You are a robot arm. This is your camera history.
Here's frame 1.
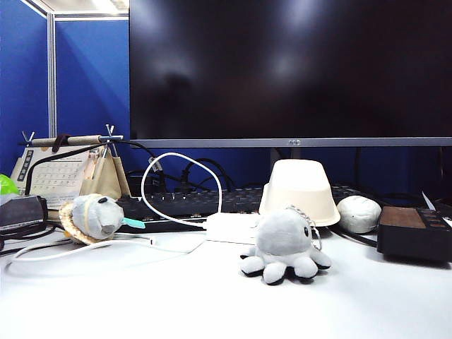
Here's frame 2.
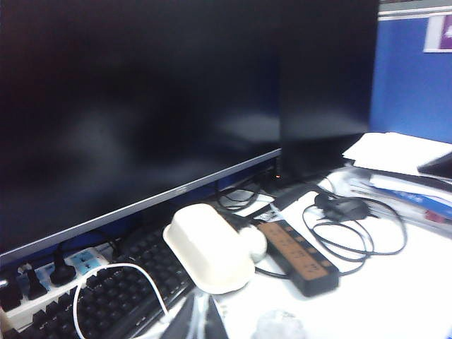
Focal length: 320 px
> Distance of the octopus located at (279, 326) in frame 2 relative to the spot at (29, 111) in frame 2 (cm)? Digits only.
41.9
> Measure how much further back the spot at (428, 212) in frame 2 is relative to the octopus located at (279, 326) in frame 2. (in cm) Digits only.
29.9
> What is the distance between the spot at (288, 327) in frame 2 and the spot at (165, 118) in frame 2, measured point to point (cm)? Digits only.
37.0
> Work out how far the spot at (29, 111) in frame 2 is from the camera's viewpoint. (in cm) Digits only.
40.7
